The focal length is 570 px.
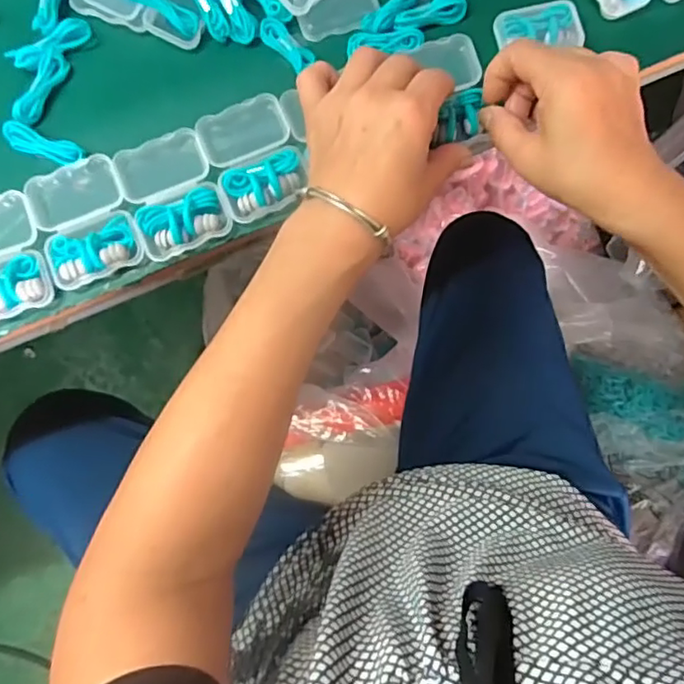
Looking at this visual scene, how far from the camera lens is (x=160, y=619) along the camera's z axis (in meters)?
0.26

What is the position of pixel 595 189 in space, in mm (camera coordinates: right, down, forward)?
(137, -82, 292)

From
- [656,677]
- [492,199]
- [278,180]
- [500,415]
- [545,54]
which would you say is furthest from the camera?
[492,199]

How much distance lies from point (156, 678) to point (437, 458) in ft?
1.05

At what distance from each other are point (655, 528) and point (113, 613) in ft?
2.81

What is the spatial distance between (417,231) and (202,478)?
2.419 ft

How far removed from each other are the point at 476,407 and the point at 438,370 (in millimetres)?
57

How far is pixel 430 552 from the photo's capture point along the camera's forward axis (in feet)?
1.18

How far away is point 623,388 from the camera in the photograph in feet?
3.14

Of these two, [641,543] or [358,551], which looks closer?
[358,551]

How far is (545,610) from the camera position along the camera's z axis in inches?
11.44

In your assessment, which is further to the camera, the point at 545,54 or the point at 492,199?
the point at 492,199

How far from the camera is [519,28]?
35.6 centimetres

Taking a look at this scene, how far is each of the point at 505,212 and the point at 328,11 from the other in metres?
0.67

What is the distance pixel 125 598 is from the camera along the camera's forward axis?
261mm

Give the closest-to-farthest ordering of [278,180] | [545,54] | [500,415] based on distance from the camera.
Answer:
[545,54] < [278,180] < [500,415]

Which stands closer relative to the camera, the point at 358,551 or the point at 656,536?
the point at 358,551

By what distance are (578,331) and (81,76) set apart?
0.83 m

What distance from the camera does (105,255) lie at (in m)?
0.35

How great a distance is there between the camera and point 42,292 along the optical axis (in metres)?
0.35

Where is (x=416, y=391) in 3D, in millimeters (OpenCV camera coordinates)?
(75, 47, 557)

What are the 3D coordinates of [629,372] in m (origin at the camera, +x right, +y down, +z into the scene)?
(0.510, 0.051, 0.979)

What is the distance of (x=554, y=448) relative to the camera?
1.580ft
